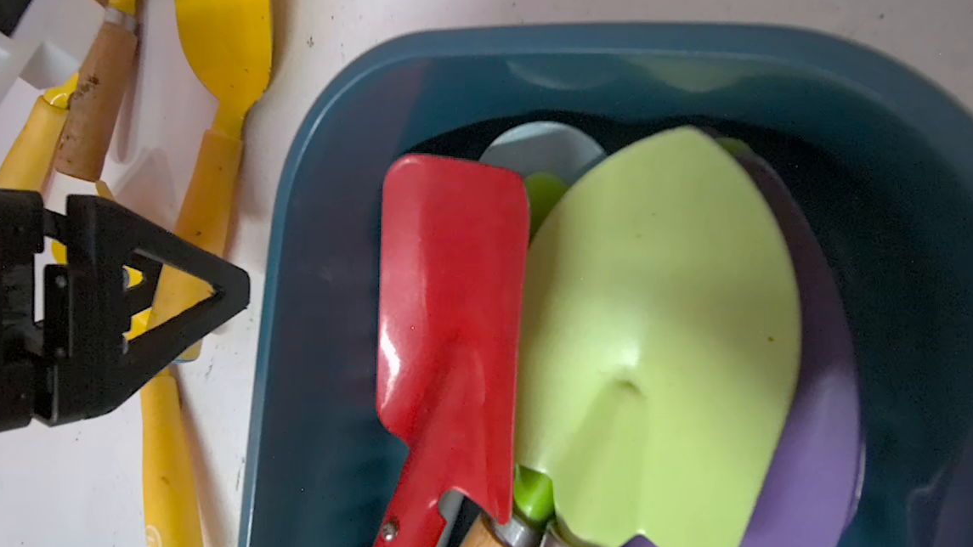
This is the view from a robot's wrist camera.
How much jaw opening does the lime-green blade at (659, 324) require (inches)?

2.6

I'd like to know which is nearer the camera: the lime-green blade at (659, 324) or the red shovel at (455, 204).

lime-green blade

